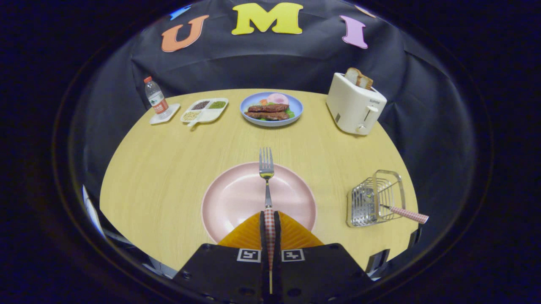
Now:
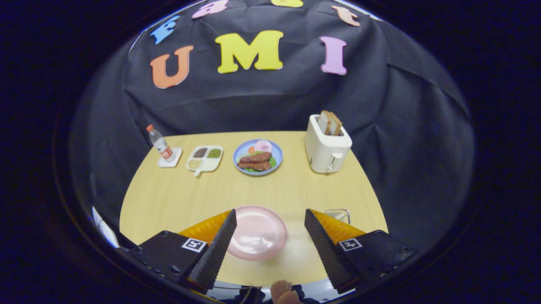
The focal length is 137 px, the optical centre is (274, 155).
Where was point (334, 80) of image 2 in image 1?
[355, 53]
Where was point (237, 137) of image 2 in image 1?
[247, 92]
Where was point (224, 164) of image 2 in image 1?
[227, 115]
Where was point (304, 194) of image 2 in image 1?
[331, 154]
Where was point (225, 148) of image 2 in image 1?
[230, 100]
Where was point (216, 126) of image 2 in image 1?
[223, 86]
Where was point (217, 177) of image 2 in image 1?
[217, 129]
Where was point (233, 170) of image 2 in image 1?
[238, 121]
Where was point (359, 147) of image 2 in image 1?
hidden
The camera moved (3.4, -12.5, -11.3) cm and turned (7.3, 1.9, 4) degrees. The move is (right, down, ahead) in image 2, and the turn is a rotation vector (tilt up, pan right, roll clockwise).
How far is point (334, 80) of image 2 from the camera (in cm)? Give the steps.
Match in image 1: (355, 53)
Lens distortion: too large to triangulate
Depth ≈ 59.4 cm
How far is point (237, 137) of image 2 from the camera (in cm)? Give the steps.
Match in image 1: (247, 92)
Lens distortion: too large to triangulate
Depth ≈ 67.2 cm
